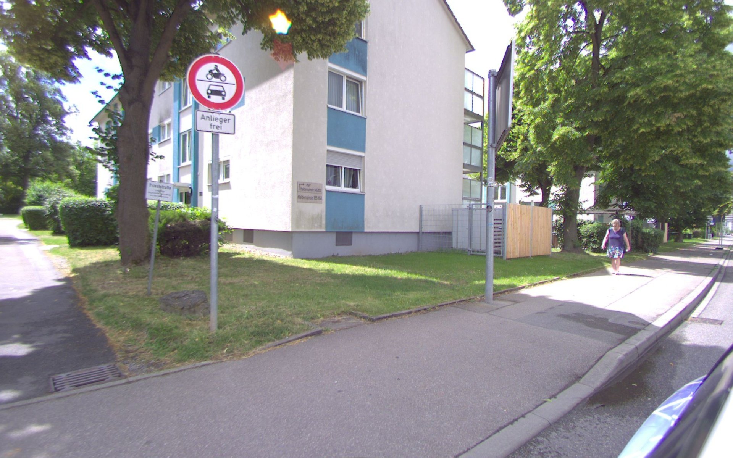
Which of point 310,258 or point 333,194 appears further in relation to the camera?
point 333,194

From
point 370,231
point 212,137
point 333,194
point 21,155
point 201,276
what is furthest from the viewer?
point 21,155

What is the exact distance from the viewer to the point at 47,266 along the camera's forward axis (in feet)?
31.0

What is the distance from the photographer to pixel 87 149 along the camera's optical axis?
780cm

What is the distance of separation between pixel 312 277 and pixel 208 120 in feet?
15.5

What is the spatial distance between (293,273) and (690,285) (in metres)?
9.86

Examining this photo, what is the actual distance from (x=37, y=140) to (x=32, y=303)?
2430 inches

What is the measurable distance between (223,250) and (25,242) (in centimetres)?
967

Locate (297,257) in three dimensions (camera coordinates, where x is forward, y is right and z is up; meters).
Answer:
(11.74, -1.98, -0.98)

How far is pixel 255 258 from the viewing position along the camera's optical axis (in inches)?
418

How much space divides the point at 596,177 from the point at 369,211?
28.2 m

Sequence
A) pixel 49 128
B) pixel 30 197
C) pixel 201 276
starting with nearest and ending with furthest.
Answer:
1. pixel 201 276
2. pixel 30 197
3. pixel 49 128

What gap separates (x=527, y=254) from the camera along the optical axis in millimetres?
14195

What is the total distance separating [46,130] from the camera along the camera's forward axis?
174 feet

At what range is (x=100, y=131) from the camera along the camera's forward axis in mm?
8109

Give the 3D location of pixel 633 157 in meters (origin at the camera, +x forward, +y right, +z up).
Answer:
(15.35, 11.02, 2.64)

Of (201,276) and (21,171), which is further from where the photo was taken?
(21,171)

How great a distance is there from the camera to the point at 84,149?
7.73 meters

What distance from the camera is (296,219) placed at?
11.6 metres

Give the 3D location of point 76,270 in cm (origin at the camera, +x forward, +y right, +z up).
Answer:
(863, -649, -99)

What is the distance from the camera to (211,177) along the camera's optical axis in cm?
1620

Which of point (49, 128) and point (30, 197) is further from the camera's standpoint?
point (49, 128)

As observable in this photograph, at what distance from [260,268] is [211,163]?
8804 millimetres
